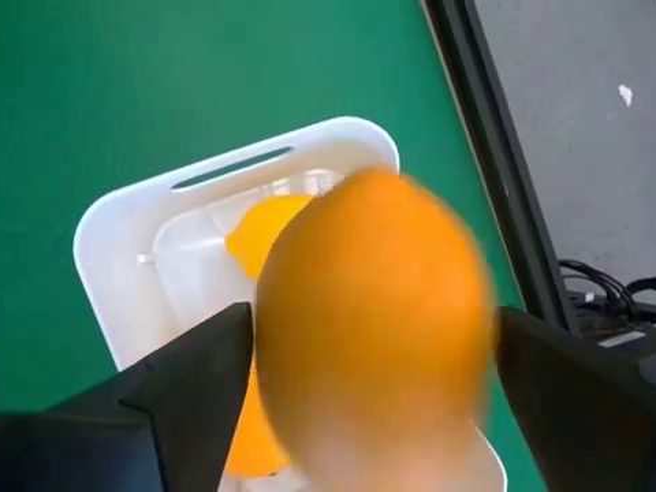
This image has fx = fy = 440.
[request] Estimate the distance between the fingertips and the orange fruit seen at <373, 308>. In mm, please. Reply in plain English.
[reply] The Euclidean distance from the gripper fingertips to the orange fruit seen at <373, 308> is 19 mm.
